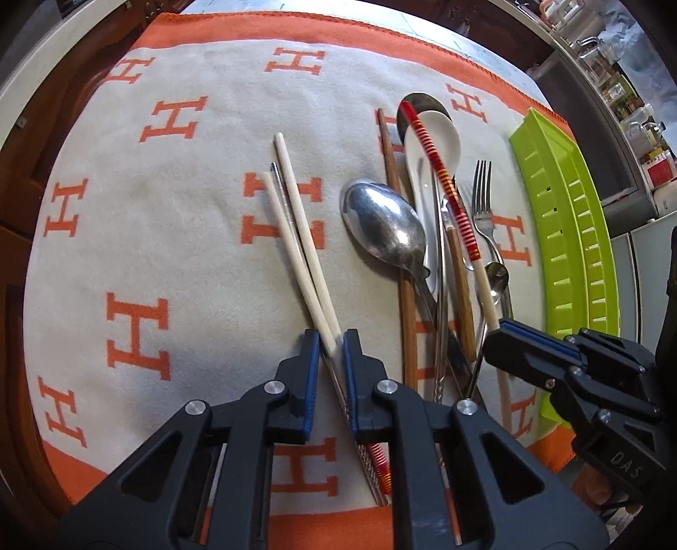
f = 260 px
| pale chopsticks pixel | (x=295, y=236) |
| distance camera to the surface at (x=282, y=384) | 8.0 centimeters |
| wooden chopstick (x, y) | (x=391, y=169) |
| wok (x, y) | no wok in this image |
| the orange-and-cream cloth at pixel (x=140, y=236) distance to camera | 11.8 centimeters |
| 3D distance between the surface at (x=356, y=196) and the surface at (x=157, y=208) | 11.6 centimeters |
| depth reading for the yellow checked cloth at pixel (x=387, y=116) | not in frame |
